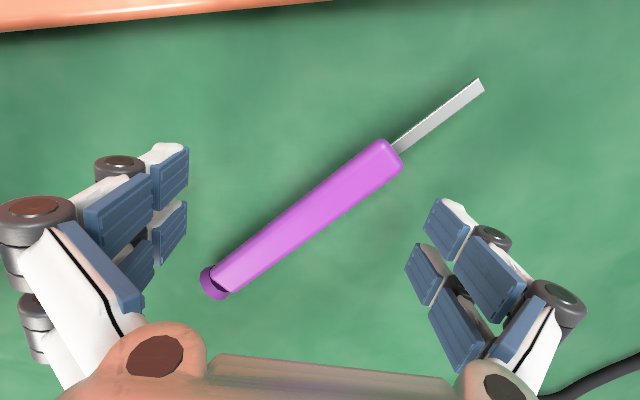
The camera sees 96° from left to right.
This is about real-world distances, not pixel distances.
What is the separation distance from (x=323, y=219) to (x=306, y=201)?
0.046ft

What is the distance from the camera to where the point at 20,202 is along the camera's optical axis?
6.9cm

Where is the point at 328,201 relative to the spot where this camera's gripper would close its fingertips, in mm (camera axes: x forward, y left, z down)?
(5, -10, -7)

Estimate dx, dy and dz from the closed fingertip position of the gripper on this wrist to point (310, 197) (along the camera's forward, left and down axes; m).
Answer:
(0.005, 0.000, -0.009)

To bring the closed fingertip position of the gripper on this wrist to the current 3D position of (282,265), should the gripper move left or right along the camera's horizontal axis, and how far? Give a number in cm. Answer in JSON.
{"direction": "left", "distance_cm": 2.0}

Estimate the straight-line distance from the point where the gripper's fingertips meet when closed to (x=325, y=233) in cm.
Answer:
4.2

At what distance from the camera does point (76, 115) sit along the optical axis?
15.0 centimetres

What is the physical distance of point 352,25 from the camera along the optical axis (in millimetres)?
138

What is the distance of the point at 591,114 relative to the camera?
16.1 cm

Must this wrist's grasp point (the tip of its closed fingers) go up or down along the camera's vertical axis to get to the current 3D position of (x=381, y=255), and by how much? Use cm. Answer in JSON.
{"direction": "down", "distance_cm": 3.0}

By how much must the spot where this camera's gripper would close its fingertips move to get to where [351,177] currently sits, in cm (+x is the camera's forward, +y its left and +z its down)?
(-0.1, -2.1, -1.9)

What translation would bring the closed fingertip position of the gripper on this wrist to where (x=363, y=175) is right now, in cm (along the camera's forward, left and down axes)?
(-0.1, -2.7, -2.0)

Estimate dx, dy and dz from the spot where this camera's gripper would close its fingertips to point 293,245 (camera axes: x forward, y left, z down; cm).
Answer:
(1.6, 1.0, 1.8)

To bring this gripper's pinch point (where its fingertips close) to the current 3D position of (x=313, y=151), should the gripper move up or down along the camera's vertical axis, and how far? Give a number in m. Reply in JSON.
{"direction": "up", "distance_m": 0.035}

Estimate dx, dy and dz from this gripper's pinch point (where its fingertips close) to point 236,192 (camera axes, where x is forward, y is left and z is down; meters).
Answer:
(0.024, 0.045, -0.012)

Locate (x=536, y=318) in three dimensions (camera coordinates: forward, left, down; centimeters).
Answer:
(7.8, -5.8, 3.2)

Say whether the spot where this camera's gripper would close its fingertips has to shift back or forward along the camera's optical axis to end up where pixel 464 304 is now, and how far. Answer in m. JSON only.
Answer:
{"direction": "back", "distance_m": 0.029}

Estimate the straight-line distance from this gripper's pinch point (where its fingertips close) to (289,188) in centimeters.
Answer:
3.1

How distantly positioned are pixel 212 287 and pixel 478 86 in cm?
18.0
